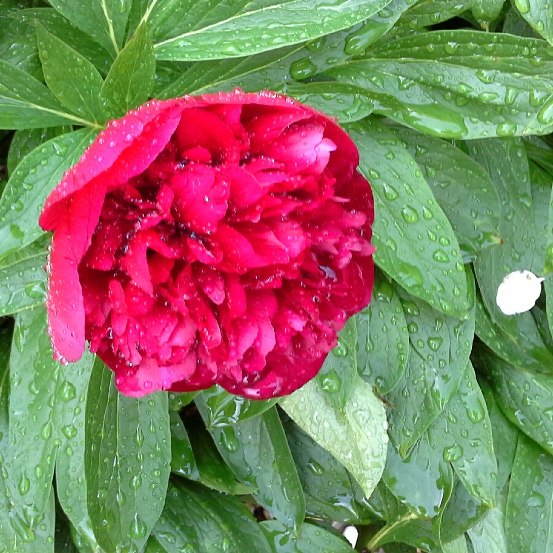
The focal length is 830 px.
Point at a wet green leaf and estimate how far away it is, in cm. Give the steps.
Pixel: (410, 223)
Edges: (365, 121), (454, 315)
Size in the image = sqrt((454 - 365)**2 + (315 - 121)**2) = 213 px
Physical size ~ 7.7 cm
Distance = focal length * physical size / size in the image = 830 * 7.7 / 213 = 30.0 cm
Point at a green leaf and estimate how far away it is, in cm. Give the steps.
Pixel: (39, 421)
Edges: (37, 545), (44, 311)
Size in the image = sqrt((44 - 37)**2 + (545 - 311)**2) = 234 px
Physical size ~ 8.5 cm
Distance = focal length * physical size / size in the image = 830 * 8.5 / 234 = 30.1 cm
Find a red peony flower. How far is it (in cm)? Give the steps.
Pixel: (211, 246)
Edges: (47, 305), (368, 185)
Size in the image = sqrt((368 - 47)**2 + (305 - 185)**2) = 343 px
Physical size ~ 9.3 cm
Distance = focal length * physical size / size in the image = 830 * 9.3 / 343 = 22.5 cm
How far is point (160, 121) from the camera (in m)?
0.212
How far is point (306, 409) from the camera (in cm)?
31.5
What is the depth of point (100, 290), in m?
0.227
